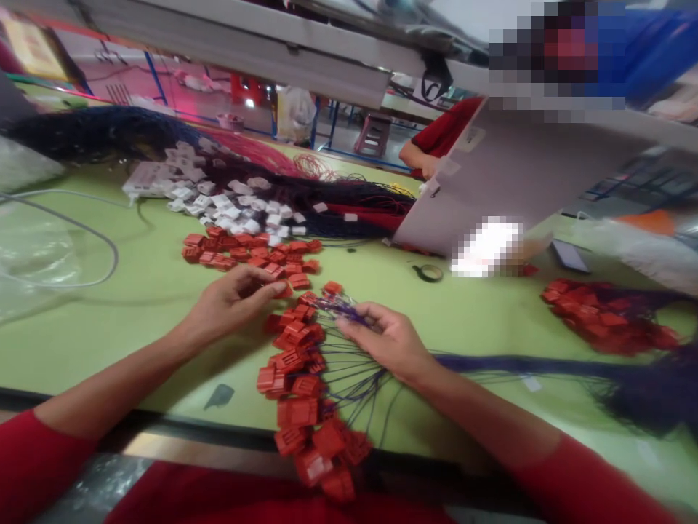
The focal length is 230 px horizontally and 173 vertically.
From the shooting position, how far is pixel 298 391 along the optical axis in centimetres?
25.4

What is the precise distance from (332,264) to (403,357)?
10.51 inches

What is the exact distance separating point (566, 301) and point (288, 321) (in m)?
0.520

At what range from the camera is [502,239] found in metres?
0.472

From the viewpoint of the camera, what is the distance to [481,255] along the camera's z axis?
47.6cm

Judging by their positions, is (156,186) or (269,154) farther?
(269,154)

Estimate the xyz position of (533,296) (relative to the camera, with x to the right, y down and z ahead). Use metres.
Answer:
(0.401, 0.100, 0.499)

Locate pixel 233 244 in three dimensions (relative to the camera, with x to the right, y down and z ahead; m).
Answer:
(-0.205, -0.042, 0.411)

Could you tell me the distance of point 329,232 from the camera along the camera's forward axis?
1.651 ft

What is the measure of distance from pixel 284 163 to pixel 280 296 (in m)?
0.614

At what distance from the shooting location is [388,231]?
527mm

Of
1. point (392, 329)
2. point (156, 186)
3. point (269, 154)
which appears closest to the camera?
point (392, 329)

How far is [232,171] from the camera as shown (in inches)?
18.33

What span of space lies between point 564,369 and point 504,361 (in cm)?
10.5

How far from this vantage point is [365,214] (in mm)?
519

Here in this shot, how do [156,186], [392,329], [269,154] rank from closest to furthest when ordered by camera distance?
[392,329] → [156,186] → [269,154]

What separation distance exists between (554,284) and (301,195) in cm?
61.8

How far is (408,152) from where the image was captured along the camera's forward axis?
85.9 centimetres

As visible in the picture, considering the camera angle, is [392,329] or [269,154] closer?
[392,329]

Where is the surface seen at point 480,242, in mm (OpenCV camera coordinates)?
(263, -51, 461)

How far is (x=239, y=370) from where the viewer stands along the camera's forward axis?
0.289 meters

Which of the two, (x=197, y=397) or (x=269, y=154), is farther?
(x=269, y=154)

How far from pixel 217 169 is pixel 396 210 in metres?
0.379
